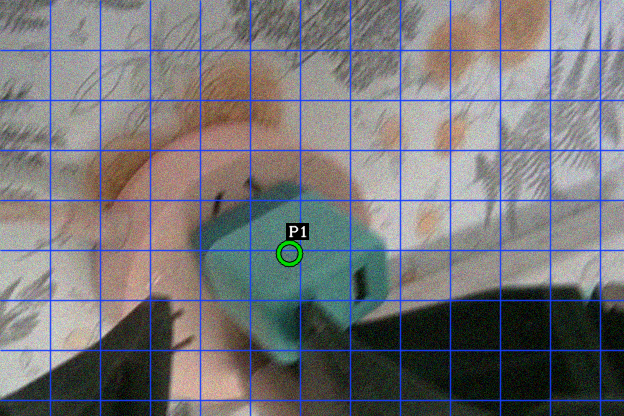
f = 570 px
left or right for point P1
Right for point P1.
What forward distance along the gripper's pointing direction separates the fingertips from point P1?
Approximately 10 mm.
